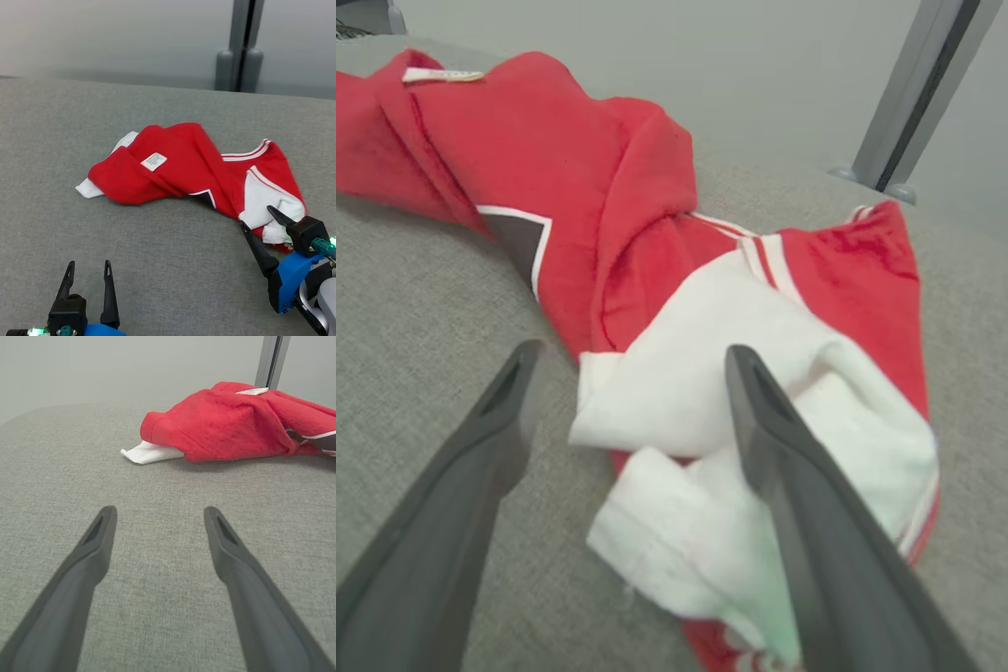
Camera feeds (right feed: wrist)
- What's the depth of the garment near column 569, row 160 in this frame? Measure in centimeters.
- Around 19.2 cm.
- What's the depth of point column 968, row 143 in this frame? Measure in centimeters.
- Around 51.1 cm.
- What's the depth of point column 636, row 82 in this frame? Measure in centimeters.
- Around 67.2 cm.
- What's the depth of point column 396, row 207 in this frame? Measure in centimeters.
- Around 20.1 cm.
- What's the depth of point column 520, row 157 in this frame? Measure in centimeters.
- Around 18.2 cm.
